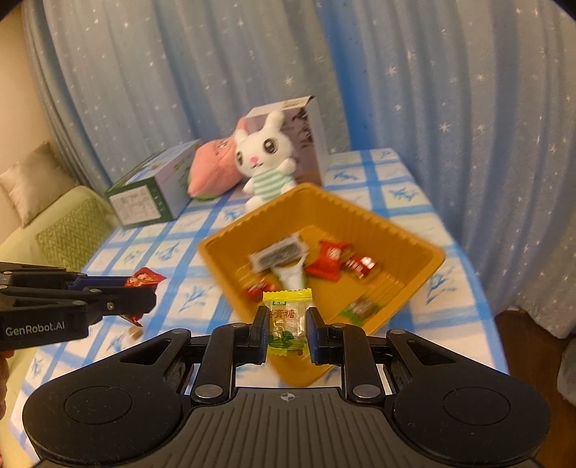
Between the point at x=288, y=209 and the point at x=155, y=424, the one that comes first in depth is the point at x=155, y=424.
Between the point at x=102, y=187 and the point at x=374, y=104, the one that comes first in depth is the point at x=374, y=104.
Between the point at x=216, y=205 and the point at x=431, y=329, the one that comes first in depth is the point at x=431, y=329.
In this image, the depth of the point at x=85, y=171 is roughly 1.208 meters.
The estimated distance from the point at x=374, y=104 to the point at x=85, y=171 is 1.541 meters.
